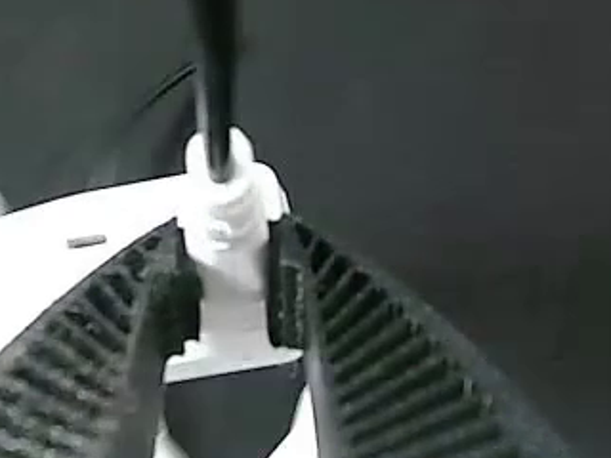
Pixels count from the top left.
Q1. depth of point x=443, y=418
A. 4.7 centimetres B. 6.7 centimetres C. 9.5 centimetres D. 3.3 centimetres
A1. C

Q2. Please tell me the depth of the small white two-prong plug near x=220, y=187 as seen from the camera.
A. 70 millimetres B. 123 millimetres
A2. B

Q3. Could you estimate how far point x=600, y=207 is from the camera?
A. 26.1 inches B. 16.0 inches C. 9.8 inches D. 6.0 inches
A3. C

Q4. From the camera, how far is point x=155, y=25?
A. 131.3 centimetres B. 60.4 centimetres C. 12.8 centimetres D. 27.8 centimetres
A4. D

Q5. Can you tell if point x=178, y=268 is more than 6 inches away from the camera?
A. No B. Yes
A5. A

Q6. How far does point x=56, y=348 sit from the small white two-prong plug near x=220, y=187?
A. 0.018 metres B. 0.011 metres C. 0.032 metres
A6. C

